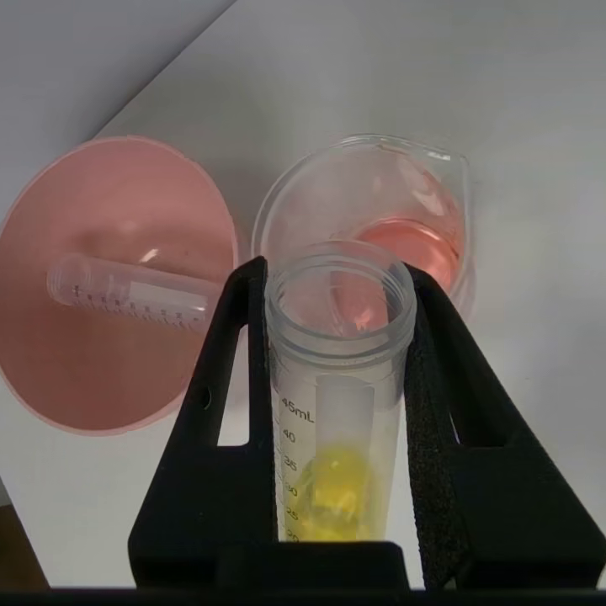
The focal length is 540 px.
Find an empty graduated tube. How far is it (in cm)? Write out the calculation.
Position in the image: (134, 290)
Endpoints: (127, 314), (137, 266)
Span in the image = √((137 - 127)² + (314 - 266)²) = 49 px
Physical span ≈ 2.8 cm
Distance from the camera = focal length · physical span / span in the image = 540 · 2.8 / 49 = 30.9 cm
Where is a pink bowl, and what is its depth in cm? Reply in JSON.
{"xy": [28, 354], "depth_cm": 29.6}
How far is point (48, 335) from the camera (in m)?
0.311
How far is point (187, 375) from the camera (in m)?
0.312
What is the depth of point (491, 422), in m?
0.082
